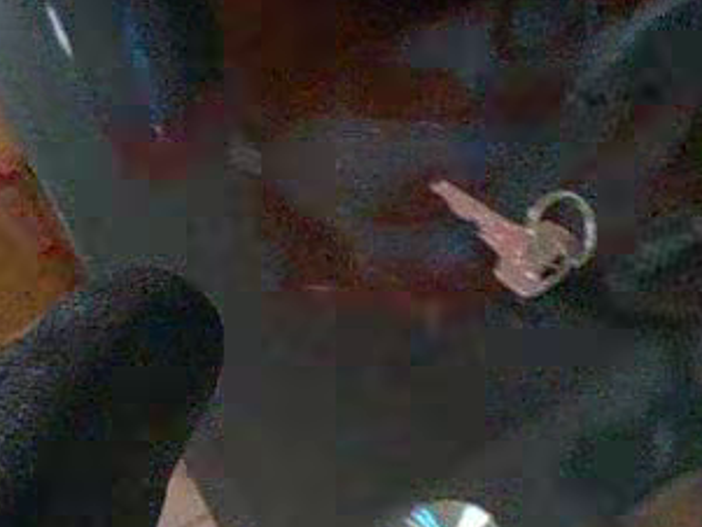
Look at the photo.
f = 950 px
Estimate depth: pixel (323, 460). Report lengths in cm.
27.1cm
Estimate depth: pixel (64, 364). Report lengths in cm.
7.8cm
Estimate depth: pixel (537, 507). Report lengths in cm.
25.6cm
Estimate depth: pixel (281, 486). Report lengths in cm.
26.9cm
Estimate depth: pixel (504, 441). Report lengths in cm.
26.6cm
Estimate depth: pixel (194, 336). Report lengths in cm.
9.6cm
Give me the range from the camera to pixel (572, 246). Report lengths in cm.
28.7cm
